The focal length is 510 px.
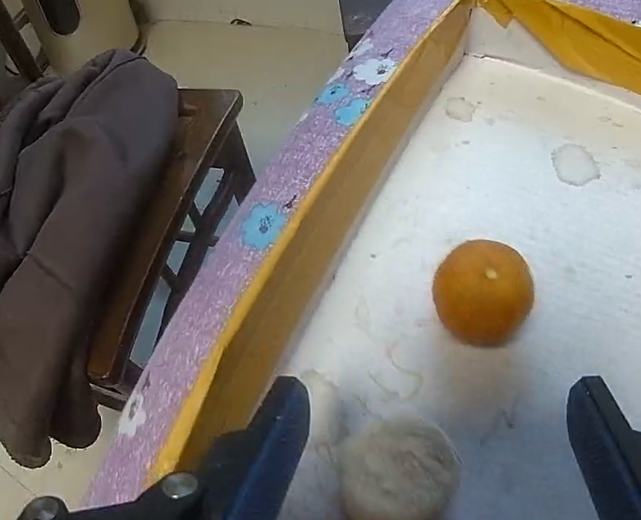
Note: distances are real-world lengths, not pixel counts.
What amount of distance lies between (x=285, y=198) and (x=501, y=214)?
0.086m

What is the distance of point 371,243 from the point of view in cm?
18.0

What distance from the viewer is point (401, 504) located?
0.355 ft

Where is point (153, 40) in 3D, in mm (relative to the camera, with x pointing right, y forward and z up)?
(-668, 1710, 803)

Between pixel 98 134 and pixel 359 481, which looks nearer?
pixel 359 481

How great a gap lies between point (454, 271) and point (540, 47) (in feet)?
0.469

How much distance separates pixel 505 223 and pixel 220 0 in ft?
5.656

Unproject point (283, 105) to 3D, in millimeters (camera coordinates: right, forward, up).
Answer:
(-117, 1397, 436)

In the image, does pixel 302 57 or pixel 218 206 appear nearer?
pixel 218 206

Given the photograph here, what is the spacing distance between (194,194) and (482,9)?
46.4 centimetres

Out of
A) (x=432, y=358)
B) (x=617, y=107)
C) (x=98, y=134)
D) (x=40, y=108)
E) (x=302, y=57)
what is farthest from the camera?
(x=302, y=57)

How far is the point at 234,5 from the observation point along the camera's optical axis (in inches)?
62.33

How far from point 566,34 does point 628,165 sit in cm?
7.1

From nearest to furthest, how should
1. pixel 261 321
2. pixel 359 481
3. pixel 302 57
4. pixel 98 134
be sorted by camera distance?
pixel 359 481 → pixel 261 321 → pixel 98 134 → pixel 302 57

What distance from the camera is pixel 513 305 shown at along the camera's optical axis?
0.138m

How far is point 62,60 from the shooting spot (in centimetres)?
150.1

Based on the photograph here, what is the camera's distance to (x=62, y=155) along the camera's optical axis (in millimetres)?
548

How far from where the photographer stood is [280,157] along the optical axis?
0.221 meters

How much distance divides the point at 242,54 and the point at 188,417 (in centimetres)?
163.2

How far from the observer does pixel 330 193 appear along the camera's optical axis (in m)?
0.151

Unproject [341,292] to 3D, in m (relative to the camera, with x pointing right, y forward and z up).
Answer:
(0.007, 0.171, -0.011)

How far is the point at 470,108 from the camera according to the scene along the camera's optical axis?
8.35 inches

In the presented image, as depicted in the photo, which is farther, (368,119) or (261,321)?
(368,119)
